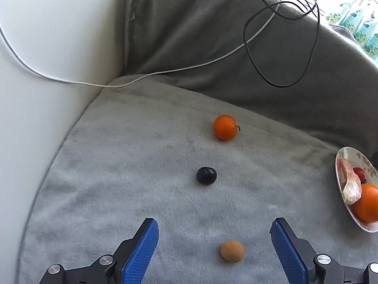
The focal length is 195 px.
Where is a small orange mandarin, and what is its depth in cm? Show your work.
Location: (225, 127)
Opposite edges: (217, 116), (231, 139)
Size in pixels = √((231 - 217)² + (139 - 116)²) = 27 px
Actual size ≈ 3.8 cm
Distance from the camera = focal length × actual size / size in pixels = 195 × 3.8 / 27 = 27.4 cm
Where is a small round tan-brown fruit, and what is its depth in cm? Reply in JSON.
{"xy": [232, 250], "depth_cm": 19.3}
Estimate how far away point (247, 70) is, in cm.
30.3
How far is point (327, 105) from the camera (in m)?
0.32
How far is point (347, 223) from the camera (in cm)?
27.4
